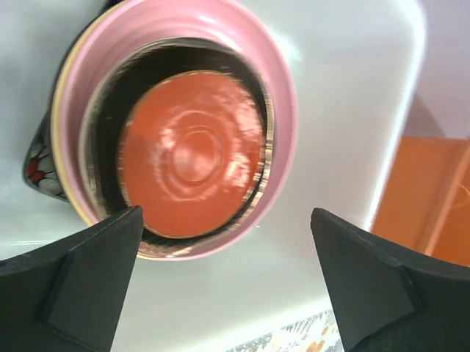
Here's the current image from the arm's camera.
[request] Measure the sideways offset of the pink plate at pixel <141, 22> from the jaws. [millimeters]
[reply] 54 millimeters to the left
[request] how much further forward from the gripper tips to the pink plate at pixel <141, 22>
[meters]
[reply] 0.108 meters
